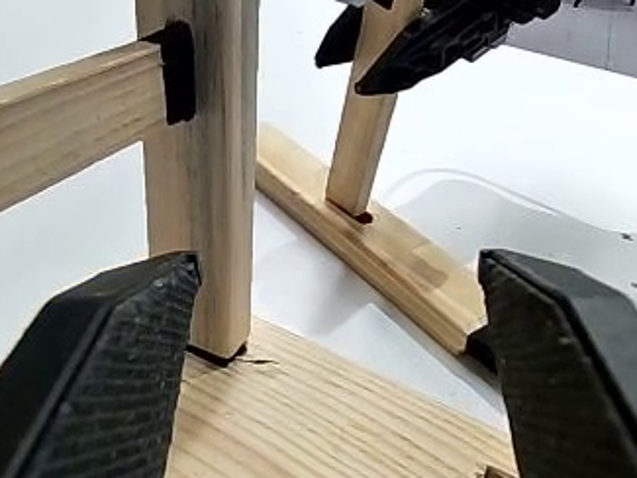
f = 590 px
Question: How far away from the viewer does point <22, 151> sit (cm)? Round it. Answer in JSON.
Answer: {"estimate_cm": 14}

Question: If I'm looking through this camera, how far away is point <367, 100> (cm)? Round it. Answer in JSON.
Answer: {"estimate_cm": 29}

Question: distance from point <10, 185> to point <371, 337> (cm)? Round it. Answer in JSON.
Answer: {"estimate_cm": 19}

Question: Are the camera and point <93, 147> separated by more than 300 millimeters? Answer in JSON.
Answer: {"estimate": false}

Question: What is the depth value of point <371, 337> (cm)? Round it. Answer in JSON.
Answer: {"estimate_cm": 29}

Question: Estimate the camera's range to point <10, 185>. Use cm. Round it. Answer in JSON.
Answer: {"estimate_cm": 14}

